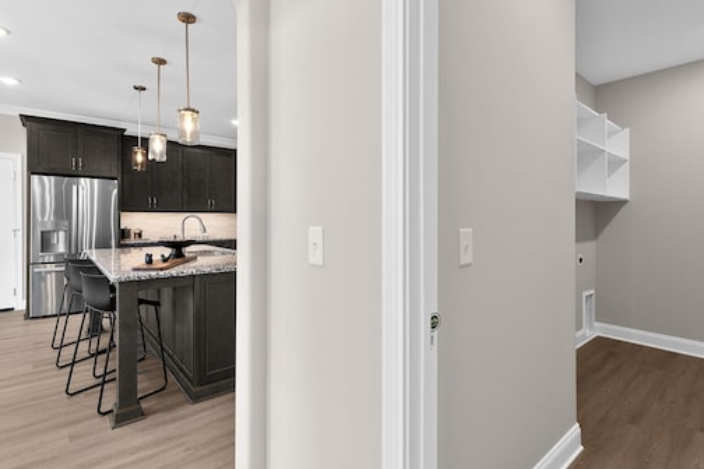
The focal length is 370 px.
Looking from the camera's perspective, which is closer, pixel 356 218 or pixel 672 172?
pixel 356 218

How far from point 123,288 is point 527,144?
7.91ft

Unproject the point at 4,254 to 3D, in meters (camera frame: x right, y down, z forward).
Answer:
(-4.55, 0.26, 4.83)

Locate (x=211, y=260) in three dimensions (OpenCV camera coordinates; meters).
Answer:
(-1.15, 0.21, 3.05)

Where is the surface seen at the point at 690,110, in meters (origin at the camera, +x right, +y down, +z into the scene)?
(3.08, -1.13, 3.41)

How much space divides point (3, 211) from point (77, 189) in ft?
3.11

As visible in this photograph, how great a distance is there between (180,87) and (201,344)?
119 inches

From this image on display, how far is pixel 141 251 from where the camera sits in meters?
3.85

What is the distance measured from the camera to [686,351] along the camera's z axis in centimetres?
354

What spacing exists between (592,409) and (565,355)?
3.00ft

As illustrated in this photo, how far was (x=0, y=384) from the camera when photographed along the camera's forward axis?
9.21ft

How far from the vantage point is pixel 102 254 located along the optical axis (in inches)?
143

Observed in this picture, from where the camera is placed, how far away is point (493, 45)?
1.42 m

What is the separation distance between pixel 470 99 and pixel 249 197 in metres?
0.89

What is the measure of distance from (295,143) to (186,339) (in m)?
2.10

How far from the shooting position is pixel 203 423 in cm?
234

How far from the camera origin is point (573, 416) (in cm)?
207

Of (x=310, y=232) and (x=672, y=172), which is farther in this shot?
(x=672, y=172)

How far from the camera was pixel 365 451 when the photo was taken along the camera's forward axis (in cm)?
109

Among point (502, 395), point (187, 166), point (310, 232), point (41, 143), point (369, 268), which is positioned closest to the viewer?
point (369, 268)

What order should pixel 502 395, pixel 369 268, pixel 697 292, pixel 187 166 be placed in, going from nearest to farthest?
pixel 369 268
pixel 502 395
pixel 697 292
pixel 187 166

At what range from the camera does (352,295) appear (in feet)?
3.64
